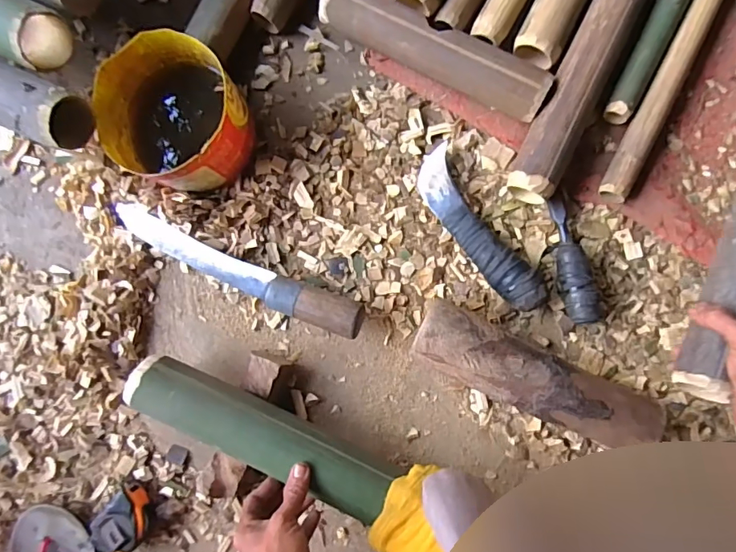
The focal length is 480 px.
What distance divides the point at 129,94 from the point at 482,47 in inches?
15.76

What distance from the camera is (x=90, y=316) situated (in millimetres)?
568

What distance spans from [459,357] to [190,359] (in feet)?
1.043

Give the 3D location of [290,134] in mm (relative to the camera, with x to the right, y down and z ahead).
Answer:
(-95, -173, 592)

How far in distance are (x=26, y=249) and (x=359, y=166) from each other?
0.424 metres

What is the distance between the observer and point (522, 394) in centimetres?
49.3

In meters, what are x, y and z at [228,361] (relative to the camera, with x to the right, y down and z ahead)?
(-0.167, 0.102, 0.579)

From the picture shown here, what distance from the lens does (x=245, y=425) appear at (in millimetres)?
488

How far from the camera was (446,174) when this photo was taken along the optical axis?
564 mm

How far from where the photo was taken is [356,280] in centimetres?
57.4

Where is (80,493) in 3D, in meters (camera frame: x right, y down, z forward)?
(-0.340, 0.257, 0.573)

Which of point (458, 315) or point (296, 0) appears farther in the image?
point (296, 0)

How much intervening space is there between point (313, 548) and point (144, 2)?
691 millimetres

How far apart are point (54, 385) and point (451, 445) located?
480mm

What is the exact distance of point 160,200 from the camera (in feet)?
1.884

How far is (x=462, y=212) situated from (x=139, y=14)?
1.548ft

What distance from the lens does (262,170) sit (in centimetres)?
58.9

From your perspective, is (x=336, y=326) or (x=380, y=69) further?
(x=380, y=69)

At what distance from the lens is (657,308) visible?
54.1 centimetres

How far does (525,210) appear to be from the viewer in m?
0.561
